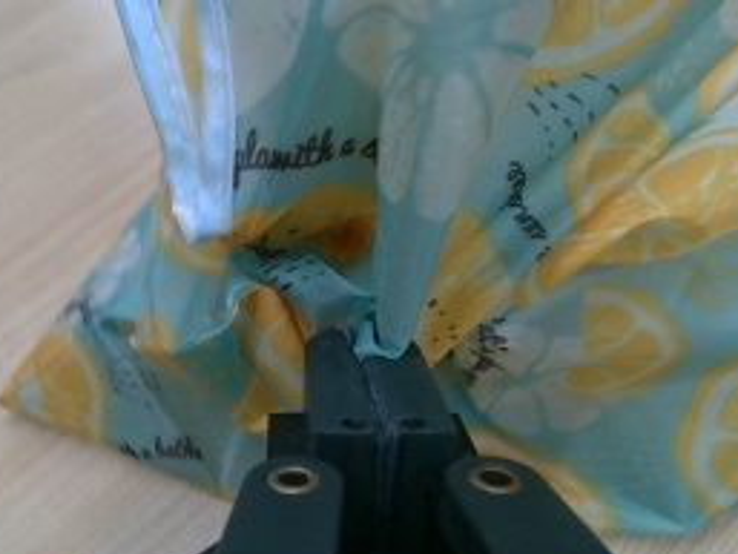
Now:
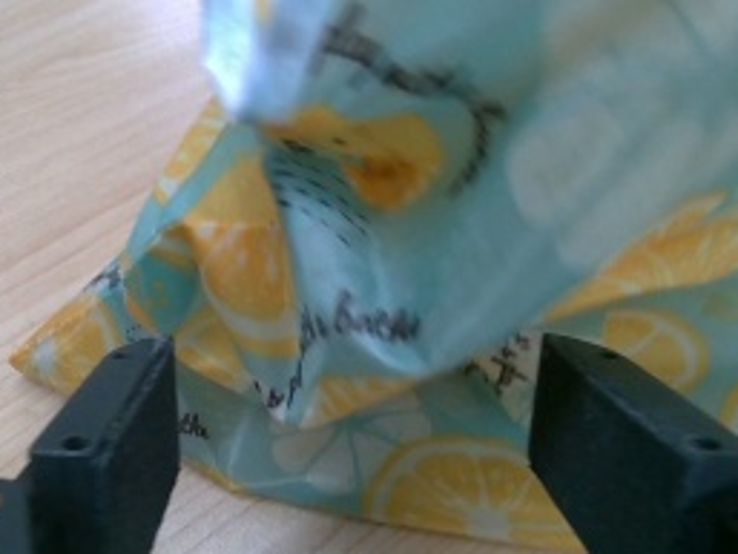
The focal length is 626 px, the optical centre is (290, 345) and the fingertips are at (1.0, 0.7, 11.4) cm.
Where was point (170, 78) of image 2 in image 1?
[118, 84]
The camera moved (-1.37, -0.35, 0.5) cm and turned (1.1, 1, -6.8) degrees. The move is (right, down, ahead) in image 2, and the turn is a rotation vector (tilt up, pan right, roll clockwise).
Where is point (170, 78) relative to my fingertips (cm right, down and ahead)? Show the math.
Match in image 1: (118, 84)
Lens distortion: small
Corrected for the turn = (118, 84) rotated by (-1.1, -1, 6.8) degrees = (139, 78)
Shift in x = 139 - 170 = -31 px
Pixels from centre = 139 - 290 = -151 px
Depth = (focal length * move right - pixels from centre * move ahead) / shift = (626 * (-1.37) - (-151) * 0.5) / (-31) = (-857.62 - (-75.5)) / (-31) = -782.12 / (-31) = 25.2 cm
Right of the camera = (x - centre x) * depth / focal length = (170 - 290) * 25.2 / 626 = -4.8 cm
Down from the camera = (y - centre y) * depth / focal length = (78 - 345) * 25.2 / 626 = -10.7 cm
From the fingertips = (right, down, depth) - fingertips = (-4.8, -10.7, 25.2) - (1.0, 0.7, 11.4) = (-5.8, -11.4, 13.8) cm
Between the fingers? no
